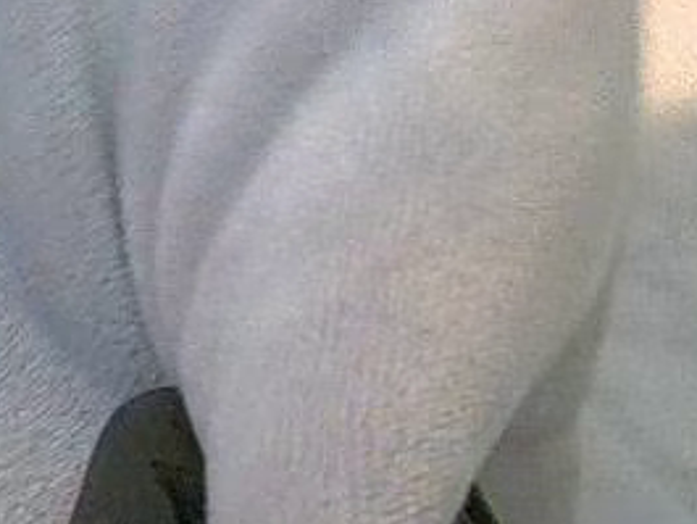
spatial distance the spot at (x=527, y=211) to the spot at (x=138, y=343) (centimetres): 4
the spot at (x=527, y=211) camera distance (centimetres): 7
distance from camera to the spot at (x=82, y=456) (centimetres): 9
